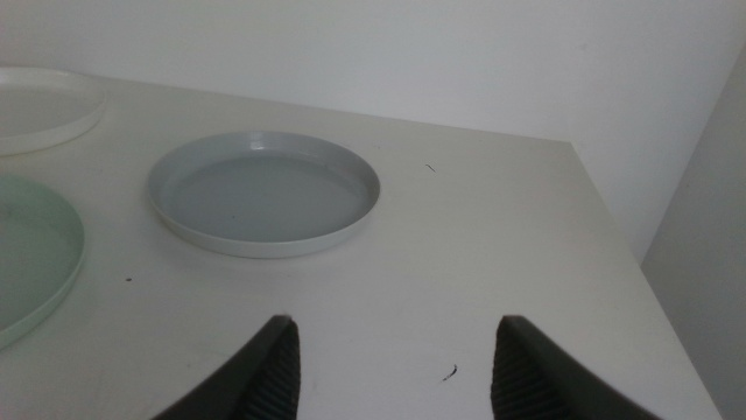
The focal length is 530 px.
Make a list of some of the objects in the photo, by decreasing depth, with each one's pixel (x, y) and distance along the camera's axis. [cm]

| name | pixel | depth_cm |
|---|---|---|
| white plate | [40, 109] | 53.5 |
| white plate | [254, 194] | 44.4 |
| white plate | [42, 240] | 36.2 |

